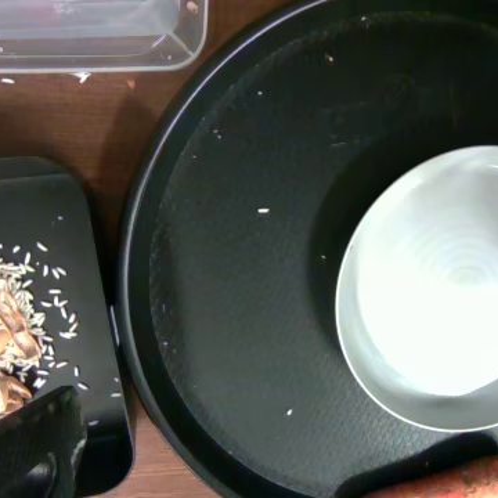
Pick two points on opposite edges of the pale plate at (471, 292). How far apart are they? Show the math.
Actual size ~ 19.6 cm
Opposite edges: (454, 430), (487, 146)
Size in pixels = sqrt((487 - 454)**2 + (430 - 146)**2) = 286 px
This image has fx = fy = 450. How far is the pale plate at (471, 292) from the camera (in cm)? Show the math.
Depth = focal length * actual size / size in pixels = 450 * 19.6 / 286 = 30.8 cm
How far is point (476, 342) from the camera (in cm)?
30.8
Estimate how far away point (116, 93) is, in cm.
24.9
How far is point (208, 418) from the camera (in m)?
0.285
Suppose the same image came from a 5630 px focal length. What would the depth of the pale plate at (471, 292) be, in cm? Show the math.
Depth = focal length * actual size / size in pixels = 5630 * 19.6 / 286 = 385.8 cm
